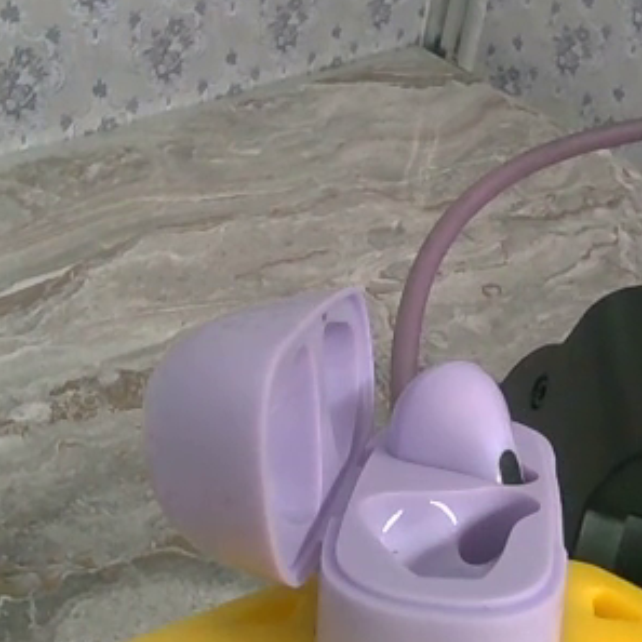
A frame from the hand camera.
Between the lid and the earbud, which one is actually smaller?
=> the earbud
To end up at the lid, should the lilac case at (x=439, y=558) be nudged left or right?
=> left
To get to the earbud, does the lilac case at (x=439, y=558) need to travel up or down in the frame?
=> up
Moving the lilac case at (x=439, y=558) toward the lid: up or down, as seen in the picture?
=> up
Considering only horizontal position, should the earbud be moved right or left to be centred in the frame?
=> left
